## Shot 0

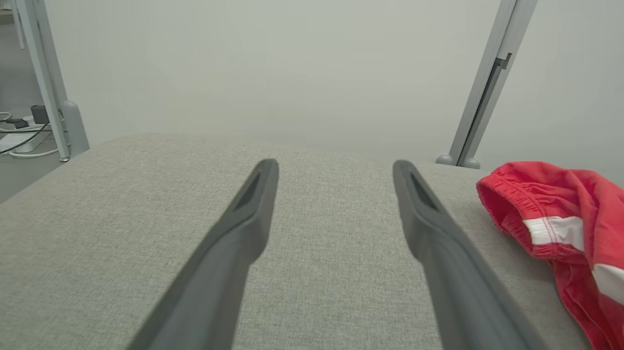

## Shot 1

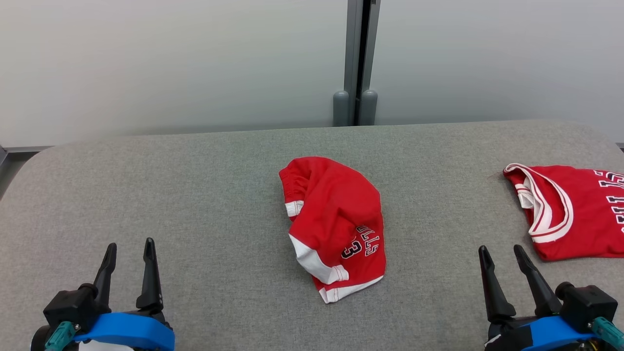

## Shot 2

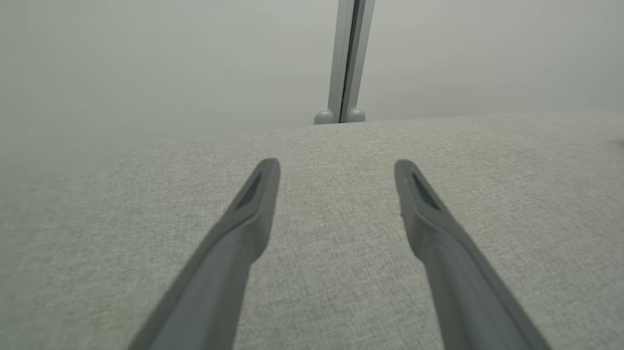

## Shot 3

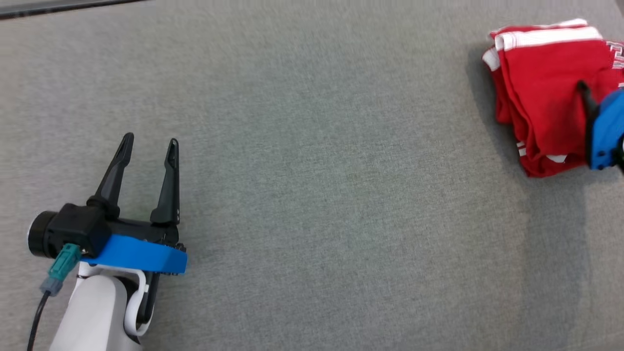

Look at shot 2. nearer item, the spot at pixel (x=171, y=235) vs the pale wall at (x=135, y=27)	spot at pixel (x=171, y=235)
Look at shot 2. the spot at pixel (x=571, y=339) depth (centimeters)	13
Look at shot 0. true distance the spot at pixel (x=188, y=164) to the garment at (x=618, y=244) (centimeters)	42
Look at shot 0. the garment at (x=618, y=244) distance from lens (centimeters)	18
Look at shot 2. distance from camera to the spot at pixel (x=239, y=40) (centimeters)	49
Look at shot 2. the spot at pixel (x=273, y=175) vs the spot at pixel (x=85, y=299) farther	spot at pixel (x=85, y=299)
